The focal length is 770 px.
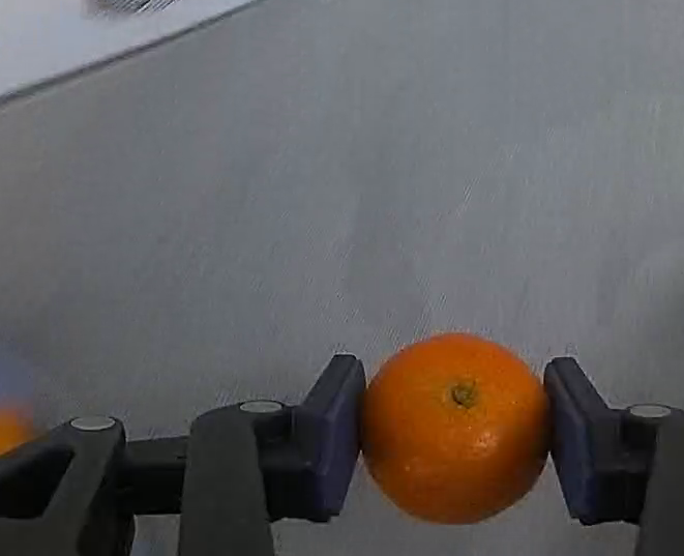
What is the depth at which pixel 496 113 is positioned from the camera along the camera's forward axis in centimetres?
29.1

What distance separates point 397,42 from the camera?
1.017 feet

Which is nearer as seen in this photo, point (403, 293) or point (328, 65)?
point (403, 293)

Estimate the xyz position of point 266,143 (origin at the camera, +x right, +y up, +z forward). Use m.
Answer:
(-0.030, 0.052, 0.297)

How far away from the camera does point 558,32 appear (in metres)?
0.305

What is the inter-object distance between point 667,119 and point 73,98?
0.254 m

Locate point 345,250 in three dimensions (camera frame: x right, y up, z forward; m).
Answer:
(0.001, 0.010, 0.273)

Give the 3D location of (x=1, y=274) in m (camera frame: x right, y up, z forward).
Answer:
(-0.136, -0.002, 0.286)

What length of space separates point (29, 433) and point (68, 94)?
162 millimetres

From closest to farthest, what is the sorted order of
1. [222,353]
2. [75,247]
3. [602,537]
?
[602,537]
[222,353]
[75,247]

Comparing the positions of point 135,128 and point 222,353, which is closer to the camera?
point 222,353

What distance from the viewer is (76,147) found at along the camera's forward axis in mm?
311

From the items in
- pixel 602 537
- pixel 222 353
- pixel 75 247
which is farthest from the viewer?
pixel 75 247

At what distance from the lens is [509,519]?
0.732 feet

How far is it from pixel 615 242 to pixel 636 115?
0.060m

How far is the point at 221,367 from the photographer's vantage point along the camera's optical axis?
10.23 inches

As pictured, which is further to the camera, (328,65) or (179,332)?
(328,65)

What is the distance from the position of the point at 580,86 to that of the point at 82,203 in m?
0.206

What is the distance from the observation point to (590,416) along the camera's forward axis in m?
0.110

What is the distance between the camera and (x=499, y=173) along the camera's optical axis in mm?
279

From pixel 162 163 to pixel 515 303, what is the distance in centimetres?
14.8

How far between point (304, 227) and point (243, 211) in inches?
0.98

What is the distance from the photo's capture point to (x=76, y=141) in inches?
12.29
